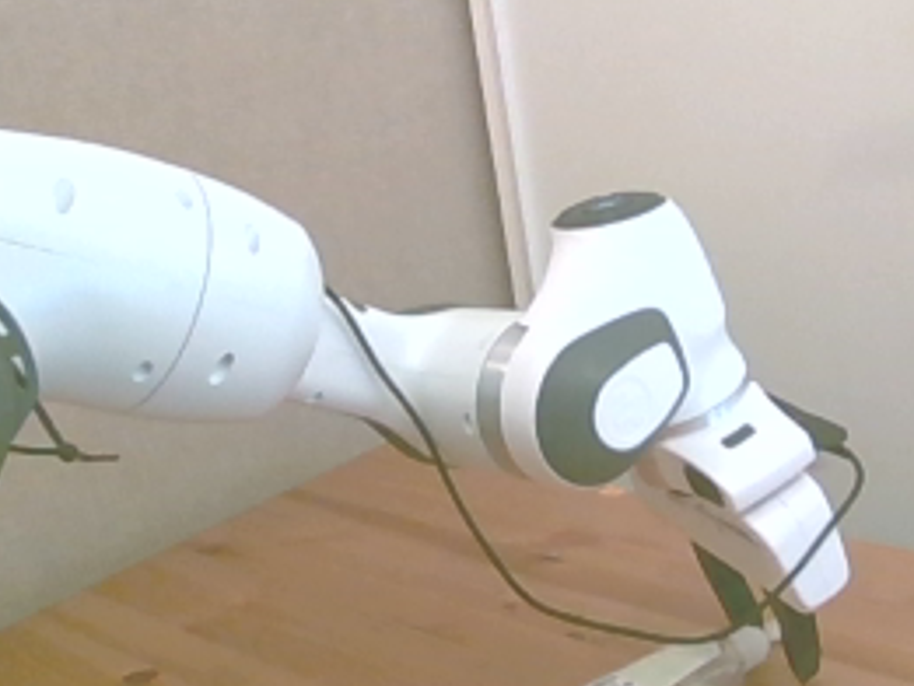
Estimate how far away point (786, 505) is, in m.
0.79
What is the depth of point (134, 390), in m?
0.56
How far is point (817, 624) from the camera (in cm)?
87.4
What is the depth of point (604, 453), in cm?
73.0
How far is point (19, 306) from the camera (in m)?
0.51
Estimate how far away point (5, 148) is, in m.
0.52
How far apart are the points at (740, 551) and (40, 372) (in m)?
0.46
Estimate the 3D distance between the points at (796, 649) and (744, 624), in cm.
8.2
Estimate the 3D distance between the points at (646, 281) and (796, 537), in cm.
17.1
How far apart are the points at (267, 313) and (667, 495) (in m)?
0.41
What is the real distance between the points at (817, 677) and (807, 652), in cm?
2.6
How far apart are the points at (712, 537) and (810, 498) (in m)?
0.11
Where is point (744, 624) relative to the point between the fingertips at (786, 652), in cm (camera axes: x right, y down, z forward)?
-2.6, -1.4, 2.1
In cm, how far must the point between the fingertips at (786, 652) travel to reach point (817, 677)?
4.2
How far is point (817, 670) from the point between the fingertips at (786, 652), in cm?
4.4
